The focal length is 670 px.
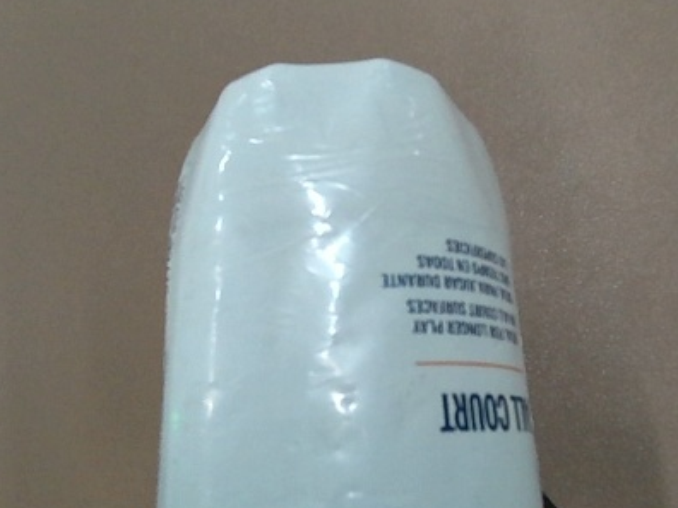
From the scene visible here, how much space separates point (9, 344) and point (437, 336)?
6.29 inches

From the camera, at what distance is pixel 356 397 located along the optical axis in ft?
0.349

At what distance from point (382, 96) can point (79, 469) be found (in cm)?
14.1

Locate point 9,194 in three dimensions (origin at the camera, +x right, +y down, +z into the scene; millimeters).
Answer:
(-111, -20, 238)

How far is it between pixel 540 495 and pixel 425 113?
0.074 meters

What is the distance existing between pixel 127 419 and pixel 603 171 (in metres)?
0.152

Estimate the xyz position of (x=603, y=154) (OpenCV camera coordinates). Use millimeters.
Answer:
(73, -28, 177)

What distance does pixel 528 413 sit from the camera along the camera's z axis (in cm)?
11.9

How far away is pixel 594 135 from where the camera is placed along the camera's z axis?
0.180 meters

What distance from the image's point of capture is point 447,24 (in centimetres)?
20.6

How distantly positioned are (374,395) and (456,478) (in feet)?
0.061

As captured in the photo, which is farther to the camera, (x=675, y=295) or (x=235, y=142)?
(x=675, y=295)

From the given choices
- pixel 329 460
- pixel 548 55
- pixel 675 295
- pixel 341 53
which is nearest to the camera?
pixel 329 460

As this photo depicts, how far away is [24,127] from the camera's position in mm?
246

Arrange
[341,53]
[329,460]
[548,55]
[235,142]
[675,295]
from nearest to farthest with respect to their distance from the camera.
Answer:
1. [329,460]
2. [235,142]
3. [675,295]
4. [548,55]
5. [341,53]

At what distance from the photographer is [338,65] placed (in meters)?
0.133

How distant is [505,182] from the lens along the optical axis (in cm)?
18.4

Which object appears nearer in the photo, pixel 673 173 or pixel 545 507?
pixel 545 507

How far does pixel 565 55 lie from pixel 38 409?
0.620ft

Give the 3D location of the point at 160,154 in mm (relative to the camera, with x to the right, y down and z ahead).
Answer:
(-57, -32, 224)

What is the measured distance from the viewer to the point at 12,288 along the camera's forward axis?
0.735 feet

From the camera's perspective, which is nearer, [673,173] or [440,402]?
[440,402]

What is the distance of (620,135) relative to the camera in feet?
0.583
